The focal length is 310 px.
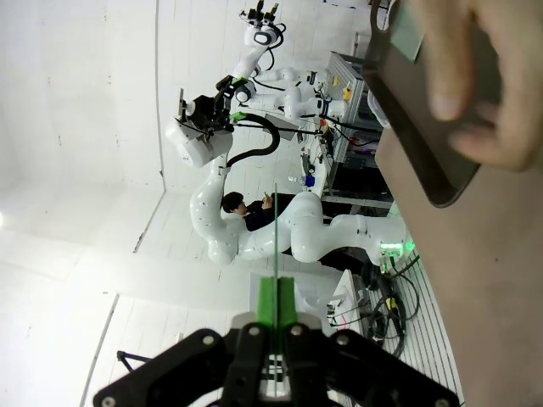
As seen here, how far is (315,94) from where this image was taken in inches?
74.73

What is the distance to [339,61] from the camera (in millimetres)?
1981

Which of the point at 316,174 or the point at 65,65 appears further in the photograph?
the point at 65,65

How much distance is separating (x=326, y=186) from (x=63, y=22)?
3.324m

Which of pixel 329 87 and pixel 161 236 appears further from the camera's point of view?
pixel 161 236

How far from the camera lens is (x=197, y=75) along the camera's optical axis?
291.9 cm

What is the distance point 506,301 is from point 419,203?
14.02 inches

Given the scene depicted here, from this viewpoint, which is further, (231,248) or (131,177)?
(131,177)

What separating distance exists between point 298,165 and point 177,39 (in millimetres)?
1970

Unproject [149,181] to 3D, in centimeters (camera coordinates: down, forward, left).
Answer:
(-40.1, 378.4, 159.2)

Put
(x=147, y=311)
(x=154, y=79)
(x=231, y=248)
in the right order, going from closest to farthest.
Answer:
(x=231, y=248), (x=147, y=311), (x=154, y=79)

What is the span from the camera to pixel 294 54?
2.691m

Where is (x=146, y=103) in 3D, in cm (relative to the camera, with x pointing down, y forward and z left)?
(-121.6, 309.5, 140.4)

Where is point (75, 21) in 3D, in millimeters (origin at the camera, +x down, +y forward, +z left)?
(-2070, 2345, 2122)

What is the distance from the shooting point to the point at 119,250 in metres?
3.019

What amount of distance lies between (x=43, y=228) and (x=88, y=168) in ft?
3.426

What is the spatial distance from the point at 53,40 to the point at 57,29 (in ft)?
0.485

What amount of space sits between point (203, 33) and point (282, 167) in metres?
1.779

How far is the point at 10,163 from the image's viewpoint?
3404mm

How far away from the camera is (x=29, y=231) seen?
2.896 m

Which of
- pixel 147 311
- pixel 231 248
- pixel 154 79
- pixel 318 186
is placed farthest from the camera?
pixel 154 79

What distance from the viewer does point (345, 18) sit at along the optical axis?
242.2 cm

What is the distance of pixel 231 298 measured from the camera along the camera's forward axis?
2.858 metres
